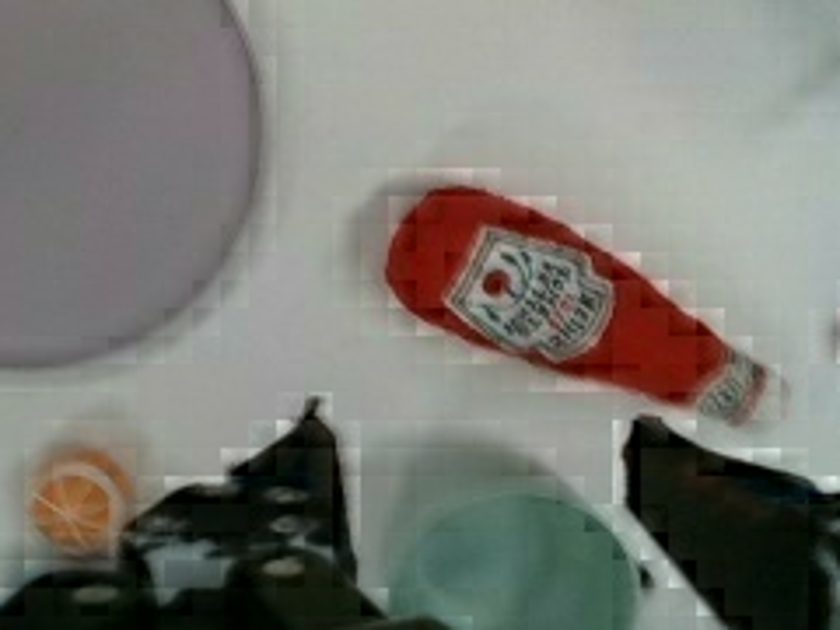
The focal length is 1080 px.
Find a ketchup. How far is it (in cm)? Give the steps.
Location: (495, 274)
Opposite edges: (399, 232), (769, 390)
Span in the image = sqrt((769 - 399)^2 + (390 - 232)^2) = 402 px
Real span: about 20.8 cm
Distance = focal length * real span / span in the image = 1080 * 20.8 / 402 = 55.9 cm
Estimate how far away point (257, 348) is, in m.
0.580
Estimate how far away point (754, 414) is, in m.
0.573
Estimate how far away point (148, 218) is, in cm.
57.7
